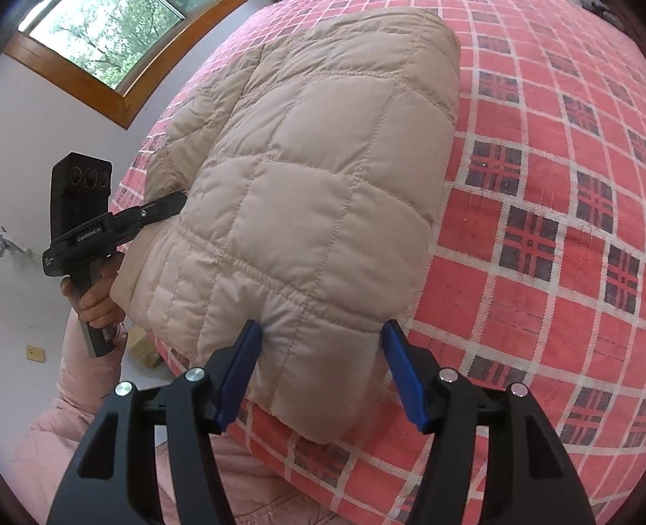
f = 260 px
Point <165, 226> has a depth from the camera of 7.8 inches.
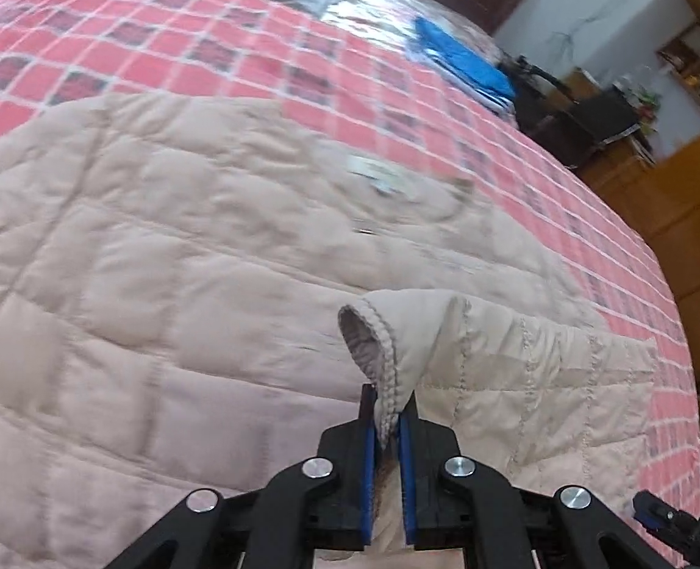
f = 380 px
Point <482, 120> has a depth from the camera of 16.8 inches.
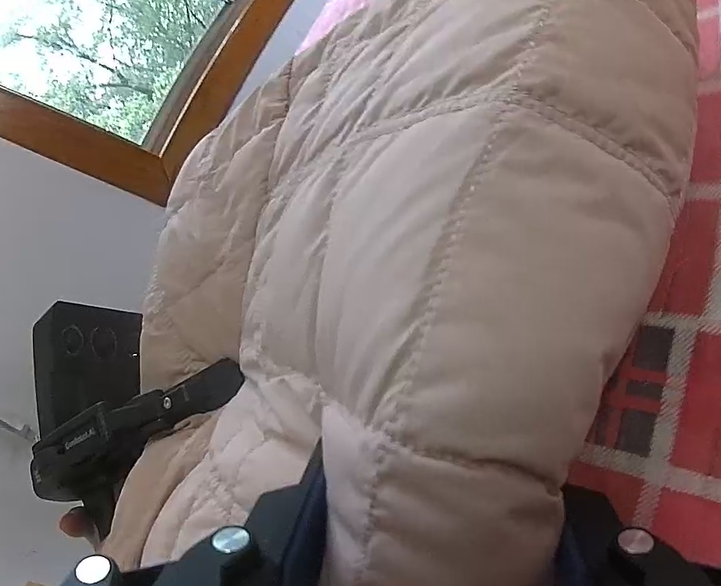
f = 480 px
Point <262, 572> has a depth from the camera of 2.9 inches.
